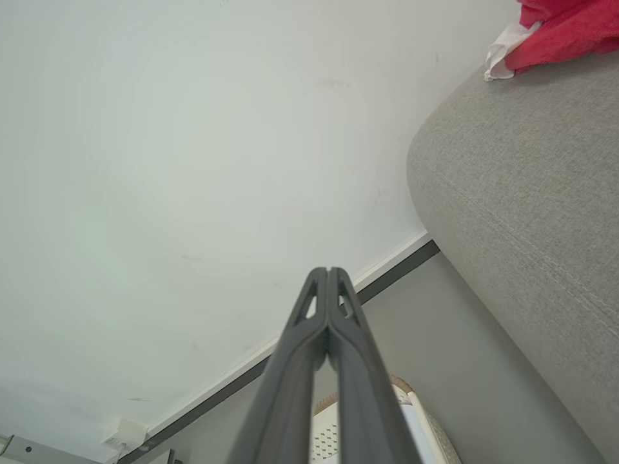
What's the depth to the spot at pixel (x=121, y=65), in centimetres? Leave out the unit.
49.6
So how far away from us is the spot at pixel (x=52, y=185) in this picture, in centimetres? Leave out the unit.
57.0
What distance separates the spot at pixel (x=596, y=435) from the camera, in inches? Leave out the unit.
7.8
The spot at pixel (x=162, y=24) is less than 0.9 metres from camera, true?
Yes.
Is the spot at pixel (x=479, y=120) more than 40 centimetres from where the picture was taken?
No.
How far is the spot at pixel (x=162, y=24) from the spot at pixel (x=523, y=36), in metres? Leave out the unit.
0.466
